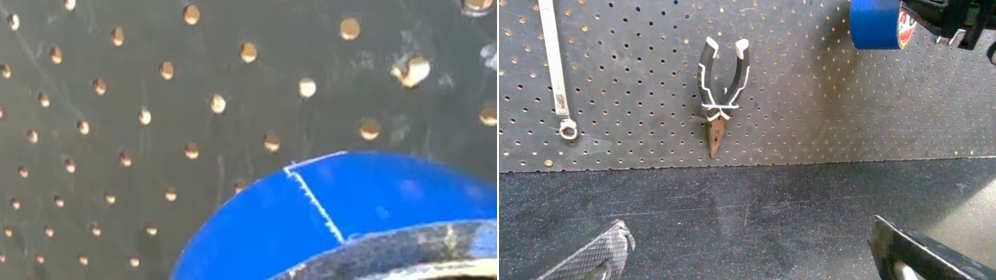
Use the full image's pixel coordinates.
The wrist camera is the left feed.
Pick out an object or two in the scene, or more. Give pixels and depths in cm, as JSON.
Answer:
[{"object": "blue tape roll", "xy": [346, 221], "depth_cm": 7.3}]

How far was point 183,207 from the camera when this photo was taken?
177 millimetres

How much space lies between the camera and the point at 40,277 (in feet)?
0.737

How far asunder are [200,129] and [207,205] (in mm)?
26

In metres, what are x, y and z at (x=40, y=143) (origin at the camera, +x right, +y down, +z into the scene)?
(-0.079, 0.001, 0.193)

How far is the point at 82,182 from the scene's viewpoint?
0.632 feet

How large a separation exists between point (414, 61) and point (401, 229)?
0.075 metres

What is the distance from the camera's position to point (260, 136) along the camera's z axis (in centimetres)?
15.7

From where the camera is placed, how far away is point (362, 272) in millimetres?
68

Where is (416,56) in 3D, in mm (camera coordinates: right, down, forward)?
(38, -19, 134)

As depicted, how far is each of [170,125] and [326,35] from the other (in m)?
0.055

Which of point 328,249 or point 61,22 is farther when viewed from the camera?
point 61,22

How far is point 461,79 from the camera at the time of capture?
0.434ft

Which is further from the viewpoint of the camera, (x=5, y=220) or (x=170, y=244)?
(x=5, y=220)

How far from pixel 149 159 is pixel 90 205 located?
0.037 meters

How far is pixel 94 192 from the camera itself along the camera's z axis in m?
0.192

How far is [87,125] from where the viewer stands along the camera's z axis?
0.181m

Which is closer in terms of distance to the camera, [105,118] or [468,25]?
[468,25]
